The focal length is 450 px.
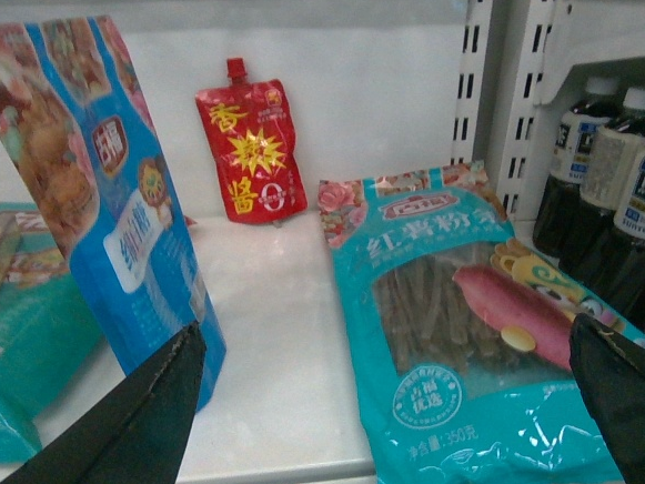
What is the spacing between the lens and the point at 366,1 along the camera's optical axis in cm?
44.3

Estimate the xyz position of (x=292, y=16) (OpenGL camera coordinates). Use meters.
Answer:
(-0.029, 0.224, -0.443)

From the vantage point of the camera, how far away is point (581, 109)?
0.460 metres

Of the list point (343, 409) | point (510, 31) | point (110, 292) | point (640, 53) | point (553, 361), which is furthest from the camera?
point (510, 31)

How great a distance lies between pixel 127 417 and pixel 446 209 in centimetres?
39.0

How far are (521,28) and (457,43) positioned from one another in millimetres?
73

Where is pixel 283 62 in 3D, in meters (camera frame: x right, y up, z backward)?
(-0.040, 0.185, -0.464)

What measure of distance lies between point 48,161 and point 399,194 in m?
0.358

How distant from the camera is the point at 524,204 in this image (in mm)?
568

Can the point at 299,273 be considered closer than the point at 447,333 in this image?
No

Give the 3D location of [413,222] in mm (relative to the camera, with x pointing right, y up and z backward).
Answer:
(86, 18, -418)

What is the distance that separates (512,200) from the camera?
56.8cm

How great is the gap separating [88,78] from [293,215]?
0.320 metres

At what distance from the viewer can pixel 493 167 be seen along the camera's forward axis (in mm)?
563

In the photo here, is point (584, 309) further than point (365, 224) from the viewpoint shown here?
No

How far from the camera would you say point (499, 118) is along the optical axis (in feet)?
1.762

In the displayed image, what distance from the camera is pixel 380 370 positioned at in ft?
0.953

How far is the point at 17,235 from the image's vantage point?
1.254 feet

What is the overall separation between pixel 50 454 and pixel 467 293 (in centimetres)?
28.6

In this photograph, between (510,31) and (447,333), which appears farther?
(510,31)

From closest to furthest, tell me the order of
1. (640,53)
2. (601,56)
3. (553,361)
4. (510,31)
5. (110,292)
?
(110,292), (553,361), (640,53), (601,56), (510,31)

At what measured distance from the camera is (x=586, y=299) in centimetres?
33.0

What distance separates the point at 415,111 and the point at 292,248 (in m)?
0.209
